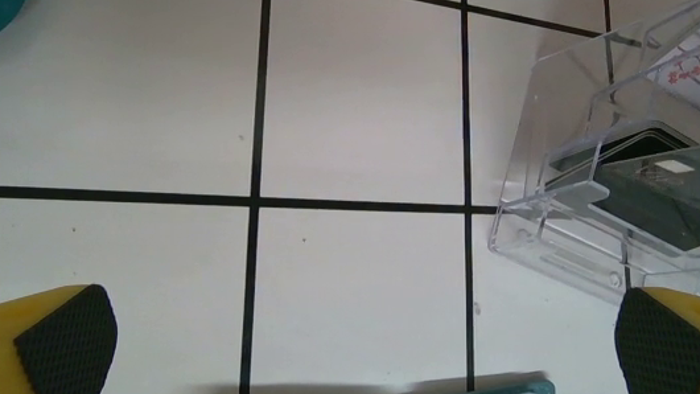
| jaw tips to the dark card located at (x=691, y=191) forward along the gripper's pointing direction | 0.11 m |
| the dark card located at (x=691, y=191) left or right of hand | right |
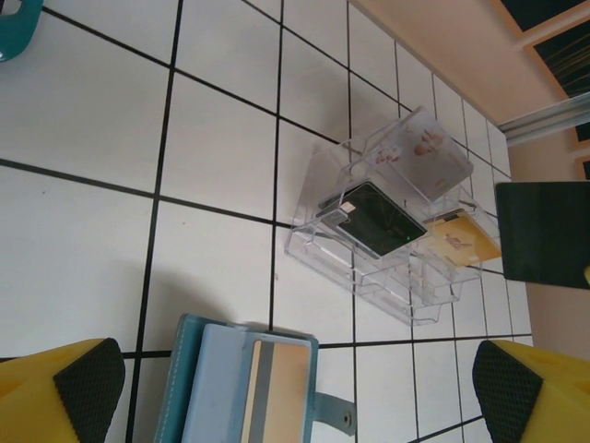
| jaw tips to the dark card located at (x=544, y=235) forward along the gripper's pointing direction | 0.11 m |
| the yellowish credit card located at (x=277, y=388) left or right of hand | left |
